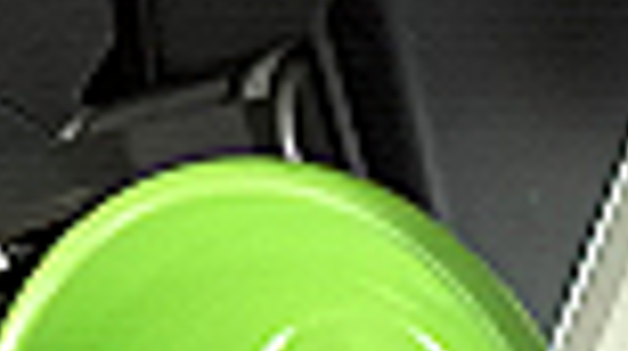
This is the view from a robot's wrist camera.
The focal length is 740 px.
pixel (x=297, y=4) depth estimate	53.0 cm
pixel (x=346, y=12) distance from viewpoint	46.1 cm
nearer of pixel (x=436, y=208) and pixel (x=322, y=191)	Pixel (x=322, y=191)
